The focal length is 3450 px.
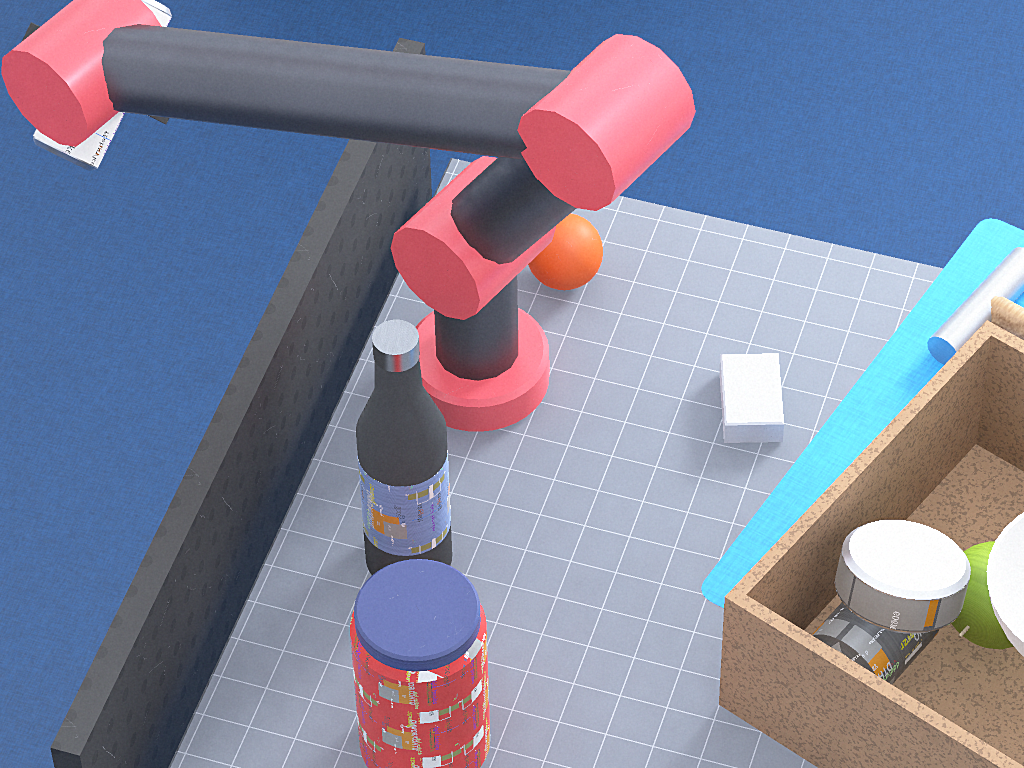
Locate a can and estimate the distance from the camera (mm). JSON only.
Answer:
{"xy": [902, 576], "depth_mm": 2228}

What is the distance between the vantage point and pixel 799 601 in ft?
7.549

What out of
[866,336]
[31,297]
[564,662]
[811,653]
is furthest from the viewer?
[31,297]

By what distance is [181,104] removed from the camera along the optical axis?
2.271 m

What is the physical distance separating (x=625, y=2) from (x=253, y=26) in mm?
429

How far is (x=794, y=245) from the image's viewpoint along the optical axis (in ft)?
8.430

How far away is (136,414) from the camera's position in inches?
141.55

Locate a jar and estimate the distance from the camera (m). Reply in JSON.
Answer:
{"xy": [420, 668], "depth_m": 2.152}

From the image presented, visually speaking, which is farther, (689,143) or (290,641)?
(689,143)

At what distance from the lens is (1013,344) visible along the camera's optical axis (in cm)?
234.5

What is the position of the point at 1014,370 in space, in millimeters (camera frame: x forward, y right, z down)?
(2358, 343, -9)

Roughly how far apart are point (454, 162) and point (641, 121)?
49.0 centimetres

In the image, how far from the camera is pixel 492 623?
7.706 ft

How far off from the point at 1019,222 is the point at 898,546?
1552 millimetres

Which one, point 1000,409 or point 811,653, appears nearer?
point 811,653

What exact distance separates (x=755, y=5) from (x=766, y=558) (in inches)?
72.27

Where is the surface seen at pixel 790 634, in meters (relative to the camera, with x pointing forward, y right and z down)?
(2.191, 0.177, 0.159)

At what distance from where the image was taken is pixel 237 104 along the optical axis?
2.253m

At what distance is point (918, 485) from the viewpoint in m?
2.382
